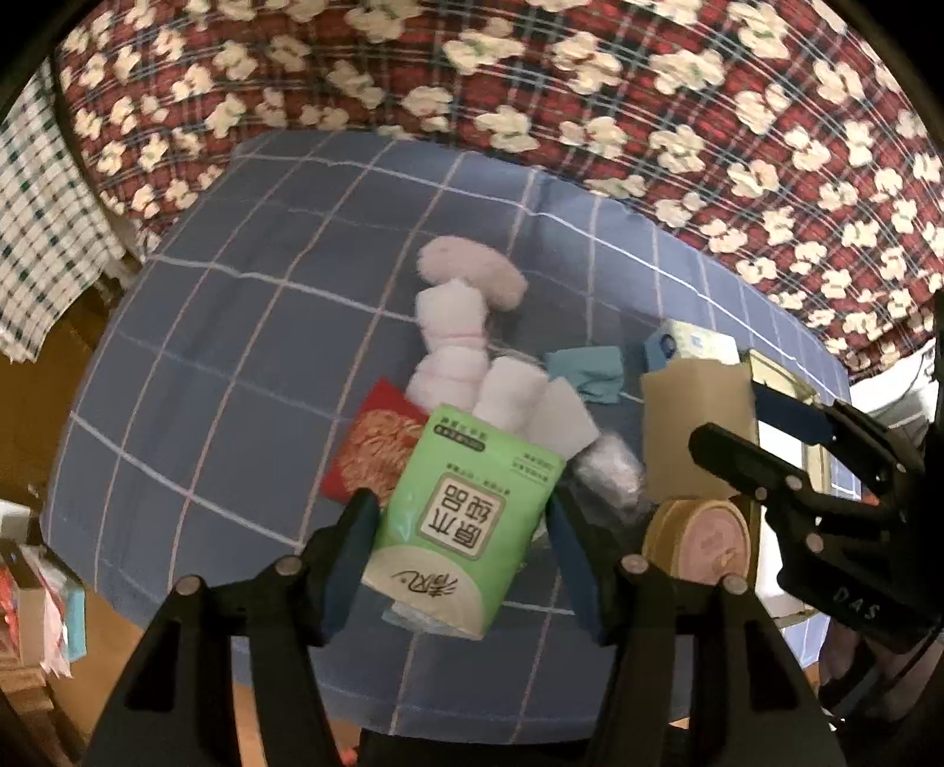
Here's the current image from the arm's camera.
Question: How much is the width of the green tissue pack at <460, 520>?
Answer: About 46 mm across.

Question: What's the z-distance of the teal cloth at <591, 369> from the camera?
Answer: Roughly 274 mm from the viewpoint.

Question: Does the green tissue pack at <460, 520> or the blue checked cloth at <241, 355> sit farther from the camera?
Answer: My answer is the blue checked cloth.

